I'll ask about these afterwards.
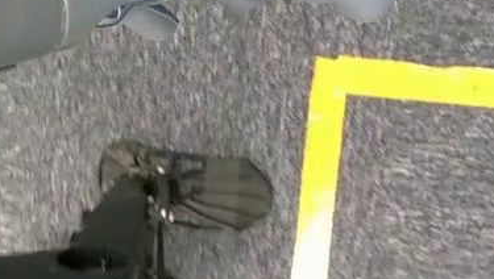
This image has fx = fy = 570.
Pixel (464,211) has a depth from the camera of 623 millimetres.
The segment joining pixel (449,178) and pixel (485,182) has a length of 38 millimetres.
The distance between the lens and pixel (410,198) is 631 millimetres.
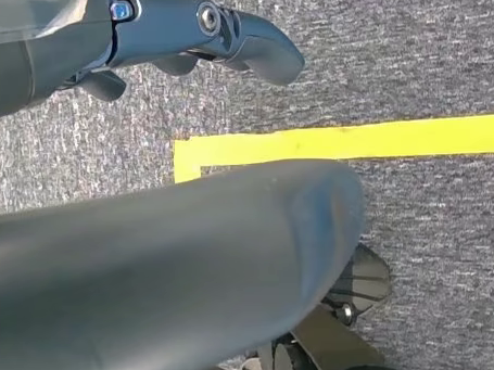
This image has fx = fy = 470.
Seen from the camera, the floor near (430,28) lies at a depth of 536 millimetres.
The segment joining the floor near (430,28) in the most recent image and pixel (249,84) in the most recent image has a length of 206 millimetres.
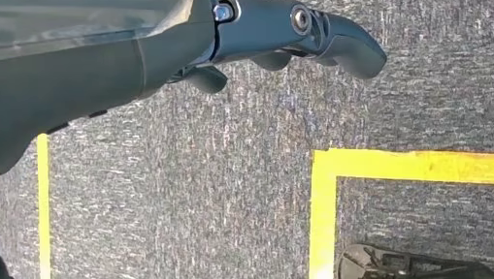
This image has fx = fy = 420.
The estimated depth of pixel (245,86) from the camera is 662 millimetres.
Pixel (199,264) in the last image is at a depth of 690 millimetres.
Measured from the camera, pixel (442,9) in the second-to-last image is 532 millimetres away.
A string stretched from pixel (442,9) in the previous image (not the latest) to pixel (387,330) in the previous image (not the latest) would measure 362 millimetres.
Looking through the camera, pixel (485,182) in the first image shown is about 616 millimetres away.
